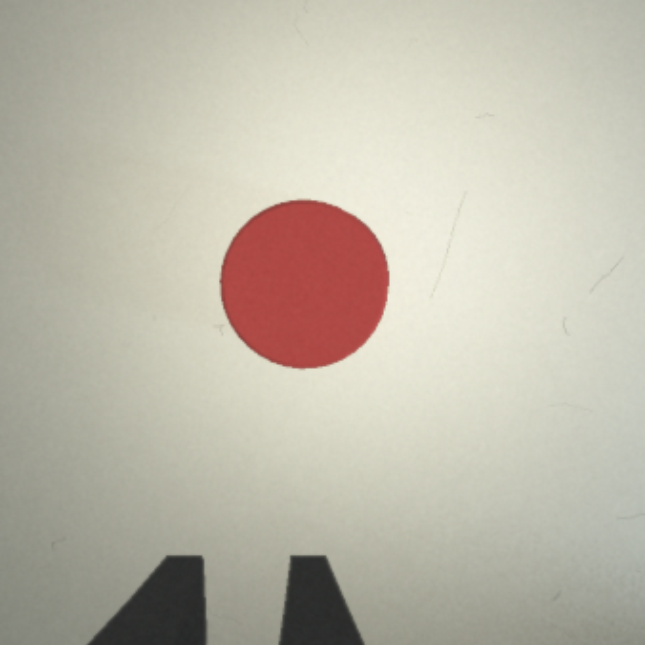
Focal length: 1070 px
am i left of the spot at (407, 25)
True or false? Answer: true
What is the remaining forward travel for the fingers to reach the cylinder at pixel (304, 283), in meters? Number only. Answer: 0.149
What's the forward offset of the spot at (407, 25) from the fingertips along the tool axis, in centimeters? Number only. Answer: 20.1
